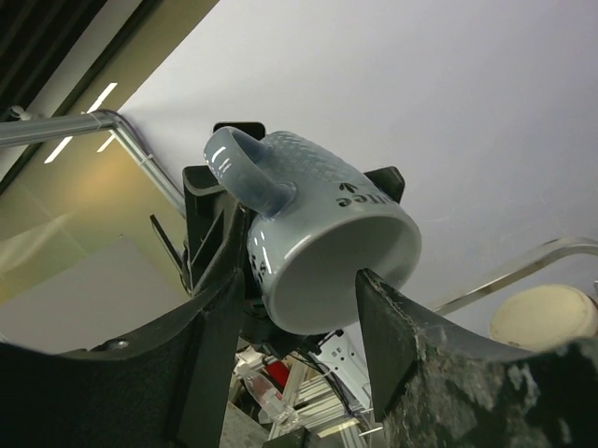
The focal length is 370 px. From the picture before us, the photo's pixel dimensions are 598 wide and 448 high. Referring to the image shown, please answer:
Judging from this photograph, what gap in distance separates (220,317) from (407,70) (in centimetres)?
68.0

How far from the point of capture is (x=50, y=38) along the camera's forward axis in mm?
1979

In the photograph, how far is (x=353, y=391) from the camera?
0.597 metres

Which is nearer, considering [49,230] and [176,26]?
[176,26]

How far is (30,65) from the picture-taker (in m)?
2.027

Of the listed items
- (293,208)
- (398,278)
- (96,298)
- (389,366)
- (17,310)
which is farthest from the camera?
(96,298)

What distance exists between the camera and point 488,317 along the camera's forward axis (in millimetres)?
812

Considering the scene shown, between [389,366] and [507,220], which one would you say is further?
[507,220]

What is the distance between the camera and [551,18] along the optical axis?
23.20 inches

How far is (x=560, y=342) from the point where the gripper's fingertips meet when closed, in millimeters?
168

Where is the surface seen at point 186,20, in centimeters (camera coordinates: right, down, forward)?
(-65.6, -118.1, 205.1)

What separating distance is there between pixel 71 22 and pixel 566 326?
250.6 cm

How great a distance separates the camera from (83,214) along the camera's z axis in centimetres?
257.9

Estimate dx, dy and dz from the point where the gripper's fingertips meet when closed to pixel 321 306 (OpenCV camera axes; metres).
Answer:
(0.009, 0.015, 0.007)

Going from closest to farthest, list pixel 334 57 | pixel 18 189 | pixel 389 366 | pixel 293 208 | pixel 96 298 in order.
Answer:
pixel 389 366 → pixel 293 208 → pixel 334 57 → pixel 96 298 → pixel 18 189

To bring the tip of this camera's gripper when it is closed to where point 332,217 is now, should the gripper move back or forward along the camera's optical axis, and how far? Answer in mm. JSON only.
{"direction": "back", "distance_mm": 29}

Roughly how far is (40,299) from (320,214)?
2529mm

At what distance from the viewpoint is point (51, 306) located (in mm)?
2109

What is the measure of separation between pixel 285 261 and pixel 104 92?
2.701 meters

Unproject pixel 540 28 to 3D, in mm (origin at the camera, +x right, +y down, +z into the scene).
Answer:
(394, -331, 598)

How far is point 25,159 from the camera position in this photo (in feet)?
8.364

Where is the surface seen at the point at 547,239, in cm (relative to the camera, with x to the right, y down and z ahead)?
(48.7, 2.2, 72.1)

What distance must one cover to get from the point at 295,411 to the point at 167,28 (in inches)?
83.34

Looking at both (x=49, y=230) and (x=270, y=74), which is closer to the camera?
(x=270, y=74)

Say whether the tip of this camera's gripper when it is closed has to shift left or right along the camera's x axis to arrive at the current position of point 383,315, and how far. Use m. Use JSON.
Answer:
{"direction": "right", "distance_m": 0.023}

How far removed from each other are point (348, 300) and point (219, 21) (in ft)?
2.383

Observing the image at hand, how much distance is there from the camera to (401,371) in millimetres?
80
